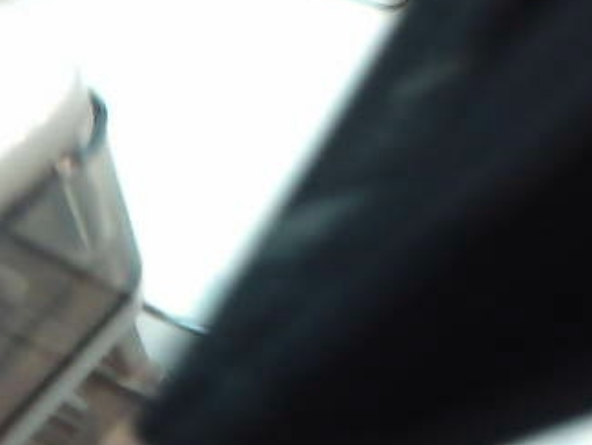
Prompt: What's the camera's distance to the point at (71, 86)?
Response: Roughly 13.9 centimeters.

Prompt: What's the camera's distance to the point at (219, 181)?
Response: Roughly 35.6 centimeters.

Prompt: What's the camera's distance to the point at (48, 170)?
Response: Roughly 13.7 centimeters.

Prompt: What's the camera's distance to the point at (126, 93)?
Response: Roughly 40.4 centimeters.

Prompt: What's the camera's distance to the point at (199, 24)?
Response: Roughly 44.1 centimeters.

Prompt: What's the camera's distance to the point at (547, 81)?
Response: Roughly 5.0 centimeters.

